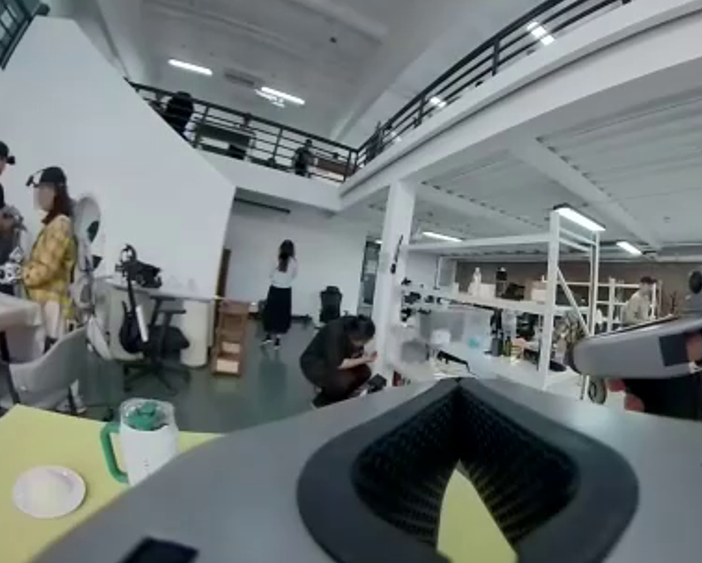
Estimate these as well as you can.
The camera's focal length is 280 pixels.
3D dist the spot at (441, 10) to the spot at (513, 346) (cm)	499
sensor-to-spot at (675, 277) distance (cm)	316
camera-to-spot at (441, 10) distance (cm)	310
depth to the spot at (429, 326) (cm)	226
the spot at (504, 194) depth estimate (cm)	346
the spot at (513, 346) z distance from camera (cm)	183
the spot at (348, 261) range from camera (cm)	683
